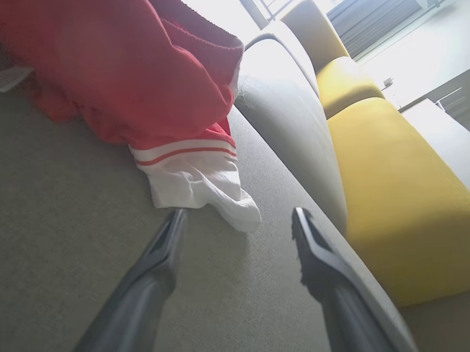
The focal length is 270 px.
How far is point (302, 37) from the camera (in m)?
2.34
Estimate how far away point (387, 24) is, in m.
2.79
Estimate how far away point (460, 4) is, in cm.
218.5
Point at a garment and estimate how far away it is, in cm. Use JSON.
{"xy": [123, 72], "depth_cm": 16.8}
